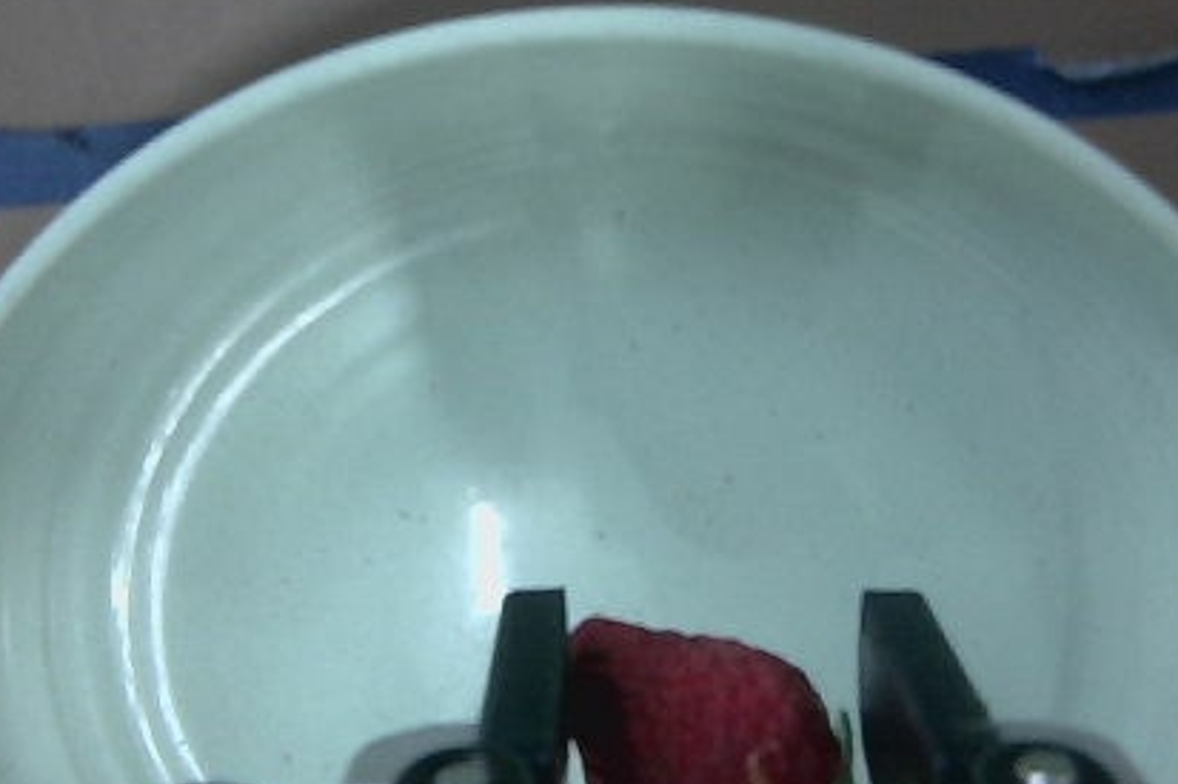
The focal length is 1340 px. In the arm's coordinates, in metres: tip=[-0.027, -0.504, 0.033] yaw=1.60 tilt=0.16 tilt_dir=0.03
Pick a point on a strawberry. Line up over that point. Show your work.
Strawberry: at (703, 734)
Where the gripper would land: (717, 667)
Error right in the image: about -0.003 m
Error up in the image: about 0.004 m
Image right, in the arm's axes = (cos(yaw), sin(yaw)) = (cos(1.60), sin(1.60)) = (-0.029, 1.000)
Image up, in the arm's axes = (-sin(yaw), cos(yaw)) = (-1.000, -0.029)
Move = error right * image right + error up * image up = -0.003 * (-0.029, 1.000) + 0.004 * (-1.000, -0.029) = (-0.004, -0.003) m
Goal = tip + move = (-0.027, -0.504) + (-0.004, -0.003) = (-0.031, -0.507) m
Length of the move = sqrt((-0.004)^2 + (-0.003)^2) = 0.005 m
Lined up before the move (within 0.02 m)? 0.005 < 0.02, so yes
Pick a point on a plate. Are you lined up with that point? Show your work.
Plate: at (703, 320)
Where the gripper would land: (717, 667)
Error right in the image: about -0.001 m
Error up in the image: about 0.034 m
Image right, in the arm's axes = (cos(yaw), sin(yaw)) = (cos(1.60), sin(1.60)) = (-0.029, 1.000)
Image up, in the arm's axes = (-sin(yaw), cos(yaw)) = (-1.000, -0.029)
Move = error right * image right + error up * image up = -0.001 * (-0.029, 1.000) + 0.034 * (-1.000, -0.029) = (-0.034, -0.002) m
Goal = tip + move = (-0.027, -0.504) + (-0.034, -0.002) = (-0.061, -0.506) m
Length of the move = sqrt((-0.034)^2 + (-0.002)^2) = 0.034 m
Lined up (within 0.02 m)? 0.034 >= 0.02, so no
